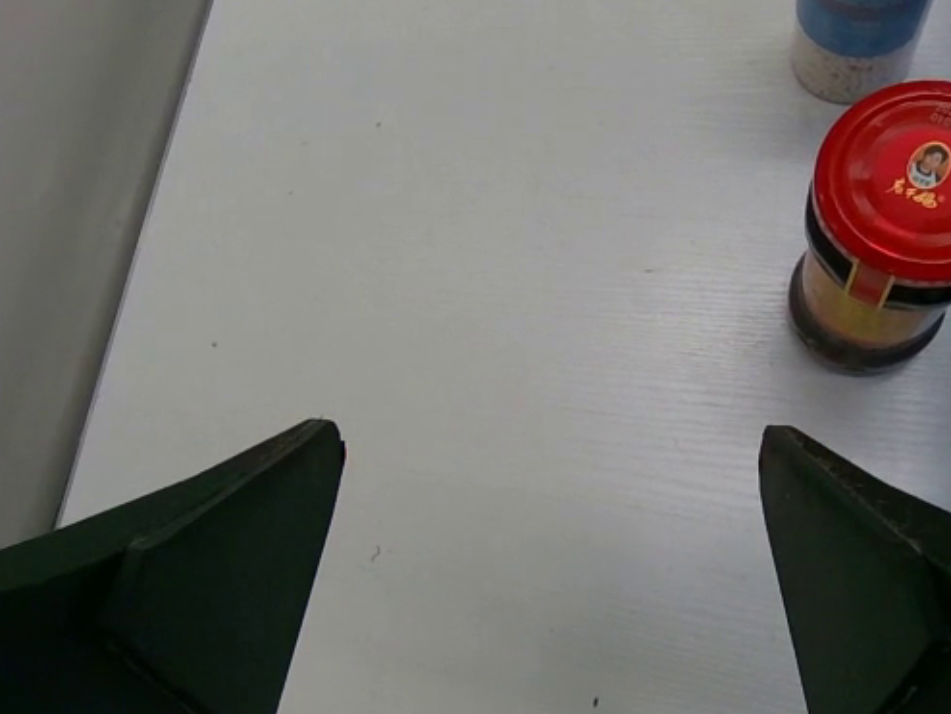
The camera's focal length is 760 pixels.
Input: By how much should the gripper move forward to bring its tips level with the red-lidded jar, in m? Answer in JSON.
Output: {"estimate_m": 0.103}
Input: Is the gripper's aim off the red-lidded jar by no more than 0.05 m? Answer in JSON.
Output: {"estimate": false}
